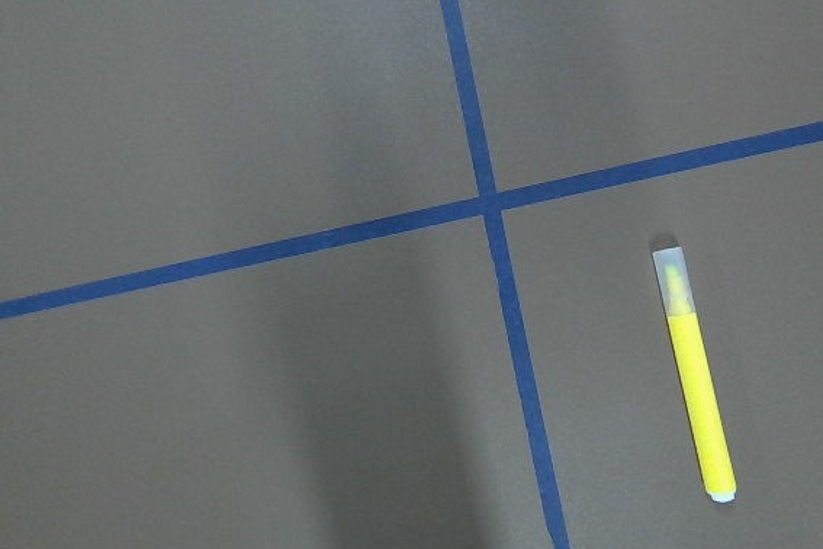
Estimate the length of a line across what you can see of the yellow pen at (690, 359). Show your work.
Real size ~ 13.4 cm
Edge pixels: (665, 248), (724, 502)
Size in pixels = sqrt((724 - 665)**2 + (502 - 248)**2) = 261 px
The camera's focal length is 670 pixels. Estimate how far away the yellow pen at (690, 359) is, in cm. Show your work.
Distance = focal length * real size / size in pixels = 670 * 13.4 / 261 = 34.4 cm
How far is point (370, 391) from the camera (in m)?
0.375
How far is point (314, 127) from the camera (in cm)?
38.2
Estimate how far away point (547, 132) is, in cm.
36.9
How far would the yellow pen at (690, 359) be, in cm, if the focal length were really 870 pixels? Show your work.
Distance = focal length * real size / size in pixels = 870 * 13.4 / 261 = 44.7 cm
